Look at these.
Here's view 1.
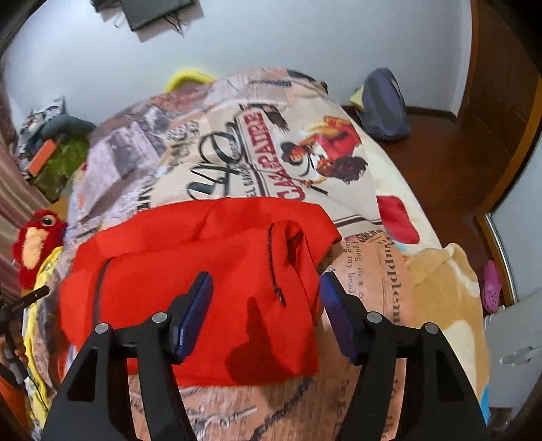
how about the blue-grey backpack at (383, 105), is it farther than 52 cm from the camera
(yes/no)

Yes

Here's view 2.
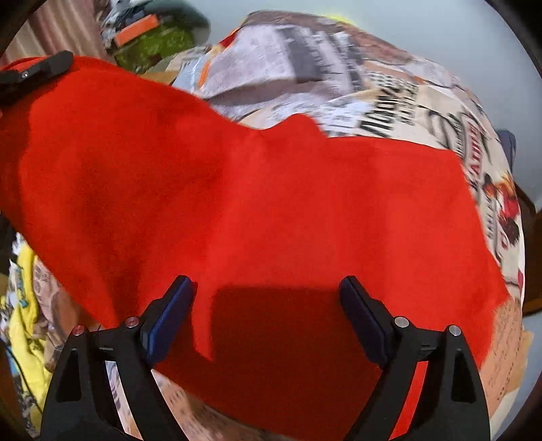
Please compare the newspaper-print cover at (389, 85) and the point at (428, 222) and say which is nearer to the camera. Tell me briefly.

Looks like the point at (428, 222).

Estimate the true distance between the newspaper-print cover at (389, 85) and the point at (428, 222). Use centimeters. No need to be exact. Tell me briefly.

Somewhere around 31 cm.

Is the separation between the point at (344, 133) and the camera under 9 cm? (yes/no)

No

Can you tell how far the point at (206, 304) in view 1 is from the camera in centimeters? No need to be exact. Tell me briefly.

Looks like 10 cm.

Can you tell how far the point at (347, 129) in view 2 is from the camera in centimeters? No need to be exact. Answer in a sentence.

That's 21 cm.

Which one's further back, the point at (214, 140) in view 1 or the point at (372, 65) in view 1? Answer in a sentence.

I think the point at (372, 65) in view 1.

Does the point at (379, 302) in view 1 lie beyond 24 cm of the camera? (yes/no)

No

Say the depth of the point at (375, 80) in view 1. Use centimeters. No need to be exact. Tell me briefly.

89 cm from the camera.

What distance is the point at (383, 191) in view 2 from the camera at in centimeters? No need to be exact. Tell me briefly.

Depth: 15 cm.

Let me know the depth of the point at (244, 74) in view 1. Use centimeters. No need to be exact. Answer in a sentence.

Its depth is about 48 cm.

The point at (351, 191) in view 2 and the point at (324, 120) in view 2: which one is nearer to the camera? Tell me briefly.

Should be the point at (351, 191) in view 2.

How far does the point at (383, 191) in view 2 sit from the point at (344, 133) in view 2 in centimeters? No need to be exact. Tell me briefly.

About 10 cm apart.

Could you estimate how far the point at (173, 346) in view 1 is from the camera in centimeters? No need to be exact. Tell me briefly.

Maybe 6 cm.

